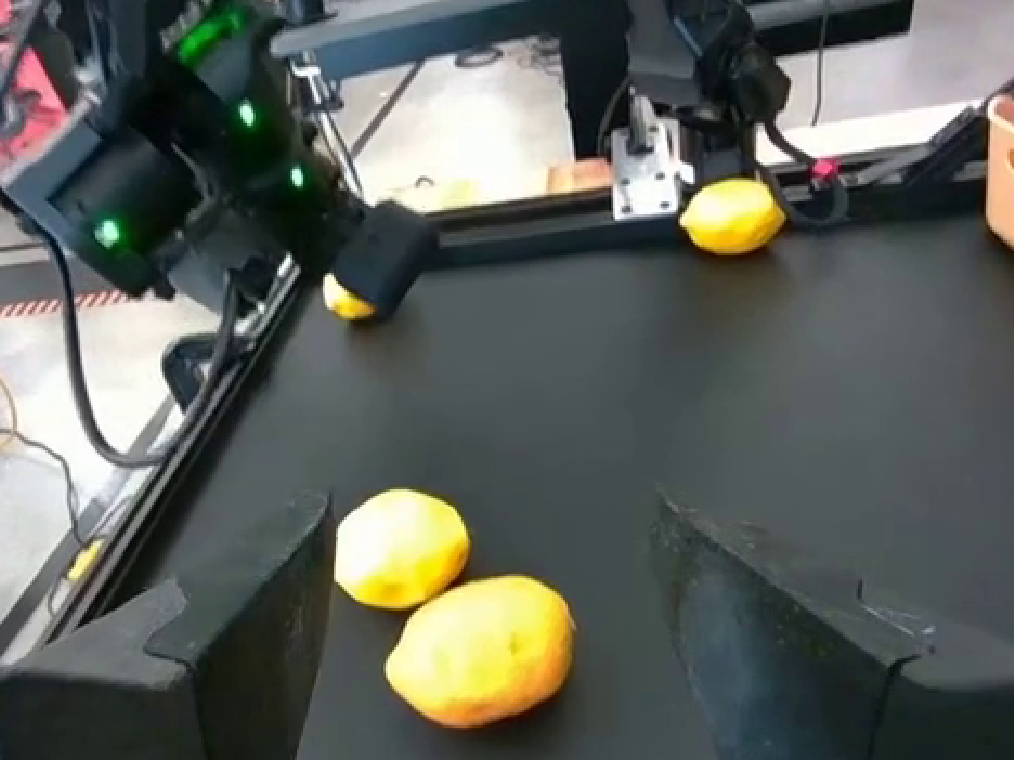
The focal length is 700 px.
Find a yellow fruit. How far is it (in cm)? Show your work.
Location: (479, 661)
Opposite edges: (388, 681), (572, 624)
Apparent size = √((572 − 388)² + (681 − 624)²) = 193 px
Physical size ≈ 7.9 cm
Depth = focal length × physical size ÷ apparent size = 700 × 7.9 ÷ 193 = 28.7 cm
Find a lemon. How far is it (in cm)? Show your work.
Location: (735, 217)
Opposite edges: (712, 185), (751, 250)
Apparent size = √((751 − 712)² + (250 − 185)²) = 76 px
Physical size ≈ 5.6 cm
Depth = focal length × physical size ÷ apparent size = 700 × 5.6 ÷ 76 = 51.6 cm
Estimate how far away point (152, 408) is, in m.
2.181
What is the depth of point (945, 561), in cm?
30.6
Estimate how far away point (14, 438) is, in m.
2.220
